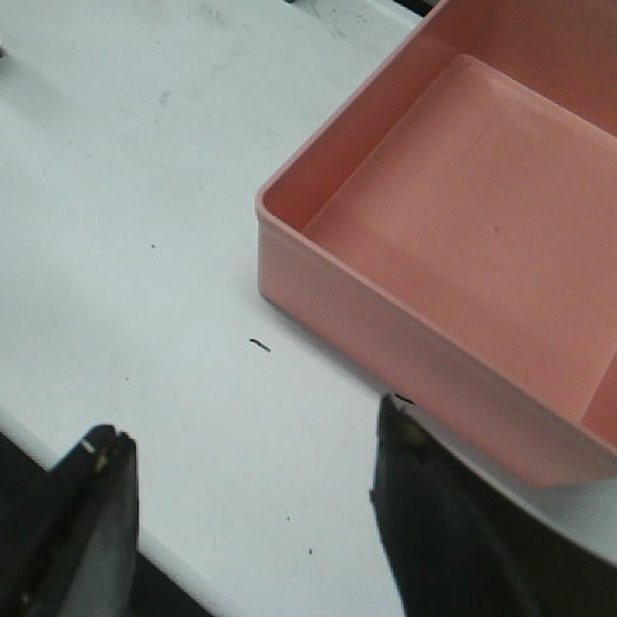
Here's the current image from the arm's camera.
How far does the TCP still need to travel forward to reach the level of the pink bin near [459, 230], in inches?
13.7
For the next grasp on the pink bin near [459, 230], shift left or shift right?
right
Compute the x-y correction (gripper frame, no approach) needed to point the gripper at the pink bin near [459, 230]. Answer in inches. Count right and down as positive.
(6.0, 1.9)
